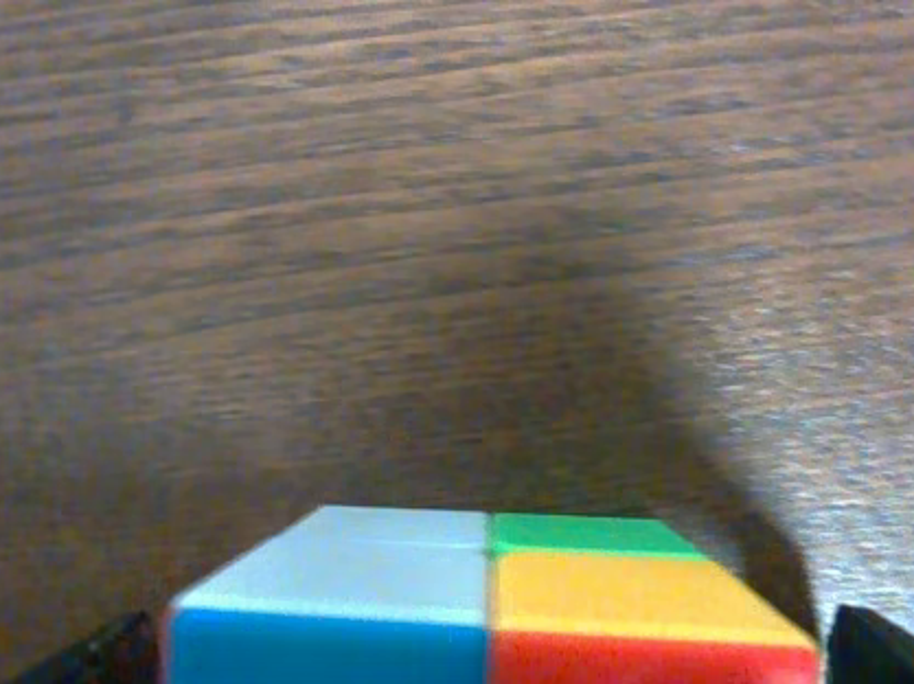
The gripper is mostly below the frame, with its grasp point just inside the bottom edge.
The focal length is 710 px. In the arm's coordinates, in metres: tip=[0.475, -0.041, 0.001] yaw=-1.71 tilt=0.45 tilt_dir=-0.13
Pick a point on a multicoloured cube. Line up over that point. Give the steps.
Multicoloured cube: pixel (421, 647)
Spot straight below the gripper: (475, 634)
Gap right in the picture ≈ -0.003 m
Gap up in the picture ≈ 0.015 m
Picture right, in the arm's axes = (cos(yaw), sin(yaw)) = (cos(-1.71), sin(-1.71)) = (-0.139, -0.990)
Picture up, in the arm's axes = (-sin(yaw), cos(yaw)) = (0.990, -0.139)
Move = gap right × picture right + gap up × picture up = -0.003 × (-0.139, -0.990) + 0.015 × (0.990, -0.139) = (0.015, 0.001) m
Goal = tip + move = (0.475, -0.041) + (0.015, 0.001) = (0.490, -0.040) m
Length of the move = √(0.015² + 0.001²) = 0.015 m
Lined up already (within 0.02 m)? 0.015 < 0.02, so yes
